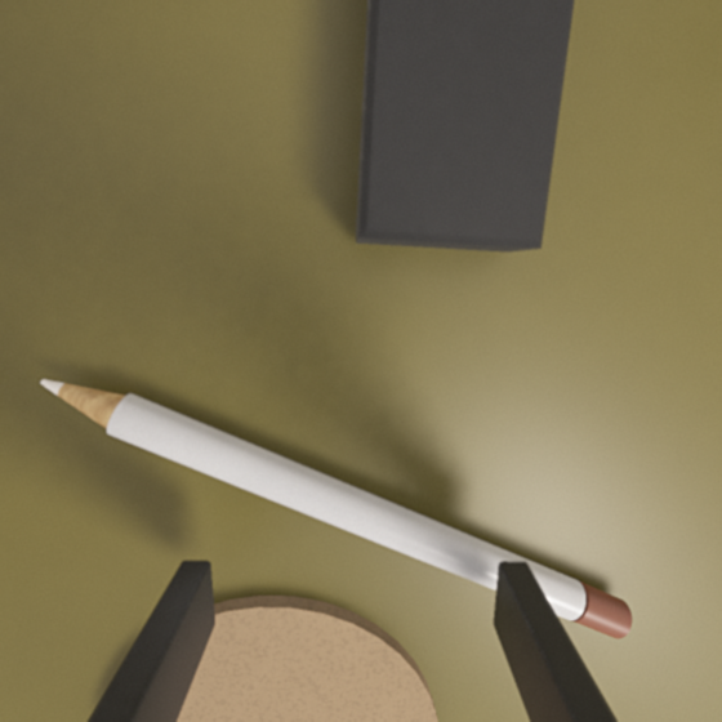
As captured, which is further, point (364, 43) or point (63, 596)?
point (63, 596)

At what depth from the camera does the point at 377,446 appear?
103 millimetres

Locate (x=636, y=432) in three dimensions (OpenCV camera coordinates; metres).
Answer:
(0.067, 0.017, 0.106)

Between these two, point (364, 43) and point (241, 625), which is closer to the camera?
point (364, 43)

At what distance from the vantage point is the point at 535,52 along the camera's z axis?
0.232 ft

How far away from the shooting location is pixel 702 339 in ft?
0.333

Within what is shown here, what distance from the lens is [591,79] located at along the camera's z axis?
89 mm

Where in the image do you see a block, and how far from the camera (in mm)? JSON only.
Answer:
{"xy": [460, 121], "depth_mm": 72}

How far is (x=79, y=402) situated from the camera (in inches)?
3.56

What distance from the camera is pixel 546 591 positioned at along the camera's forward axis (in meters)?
0.103

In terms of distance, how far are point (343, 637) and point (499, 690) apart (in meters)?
0.049

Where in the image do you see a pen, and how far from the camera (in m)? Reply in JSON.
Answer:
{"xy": [333, 500], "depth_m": 0.096}

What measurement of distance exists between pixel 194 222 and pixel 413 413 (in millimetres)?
63

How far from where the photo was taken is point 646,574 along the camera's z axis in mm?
114

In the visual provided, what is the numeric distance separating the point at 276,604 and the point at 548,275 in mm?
101

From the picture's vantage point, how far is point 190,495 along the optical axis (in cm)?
10.3

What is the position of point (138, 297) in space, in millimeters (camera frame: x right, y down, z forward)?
(-48, -14, 94)

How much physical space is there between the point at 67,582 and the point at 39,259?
7.7 cm
